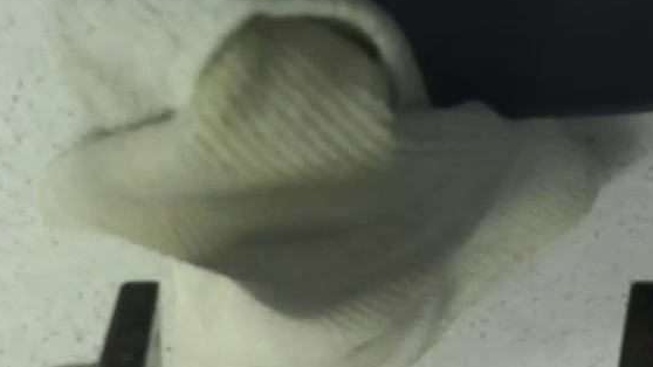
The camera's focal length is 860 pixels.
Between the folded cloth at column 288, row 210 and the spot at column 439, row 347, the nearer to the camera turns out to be the folded cloth at column 288, row 210.
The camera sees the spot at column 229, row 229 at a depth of 5.6 inches.
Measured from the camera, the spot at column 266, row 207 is 5.6 inches away.
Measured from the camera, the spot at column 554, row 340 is 11.1 inches away.
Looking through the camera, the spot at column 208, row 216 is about 5.5 inches away.
